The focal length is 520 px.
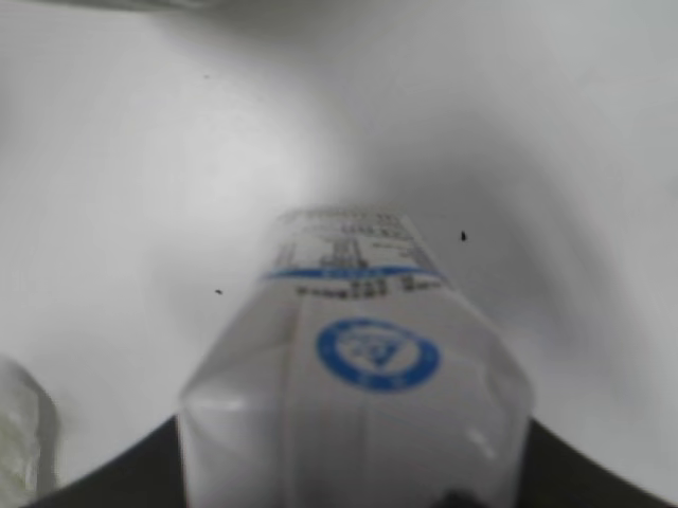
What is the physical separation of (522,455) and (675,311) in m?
0.17

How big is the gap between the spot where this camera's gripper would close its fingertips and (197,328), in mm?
93

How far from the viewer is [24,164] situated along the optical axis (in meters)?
0.18

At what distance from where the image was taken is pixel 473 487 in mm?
74

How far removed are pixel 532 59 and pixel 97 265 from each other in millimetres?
166

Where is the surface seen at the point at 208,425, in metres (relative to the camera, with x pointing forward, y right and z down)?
(0.081, -0.020, 0.029)

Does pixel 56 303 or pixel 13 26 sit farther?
pixel 56 303

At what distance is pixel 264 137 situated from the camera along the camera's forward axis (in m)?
0.18

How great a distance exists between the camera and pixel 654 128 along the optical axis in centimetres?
18.5

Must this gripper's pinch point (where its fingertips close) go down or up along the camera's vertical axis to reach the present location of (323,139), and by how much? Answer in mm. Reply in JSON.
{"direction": "up", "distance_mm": 65}

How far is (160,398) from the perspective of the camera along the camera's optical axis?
0.653 feet

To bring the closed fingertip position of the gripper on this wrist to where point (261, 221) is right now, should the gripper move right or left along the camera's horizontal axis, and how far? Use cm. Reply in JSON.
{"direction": "left", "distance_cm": 3.0}

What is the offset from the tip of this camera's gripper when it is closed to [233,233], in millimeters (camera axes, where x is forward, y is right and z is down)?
(66, -40, -33)

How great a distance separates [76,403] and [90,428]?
11 millimetres

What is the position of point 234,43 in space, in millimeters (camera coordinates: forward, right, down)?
(170, -34, -63)

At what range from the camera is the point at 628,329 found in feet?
0.68

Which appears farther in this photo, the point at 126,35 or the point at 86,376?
the point at 86,376

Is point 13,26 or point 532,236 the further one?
point 532,236

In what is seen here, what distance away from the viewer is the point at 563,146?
185mm

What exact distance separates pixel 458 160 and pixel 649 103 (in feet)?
0.23

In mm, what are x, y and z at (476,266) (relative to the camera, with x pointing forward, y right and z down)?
(194, 51, 11)

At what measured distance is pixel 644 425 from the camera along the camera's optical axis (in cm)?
21.9

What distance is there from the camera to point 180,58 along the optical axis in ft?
0.56

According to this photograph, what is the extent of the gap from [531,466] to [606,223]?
0.486 feet

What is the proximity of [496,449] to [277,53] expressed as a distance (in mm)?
139
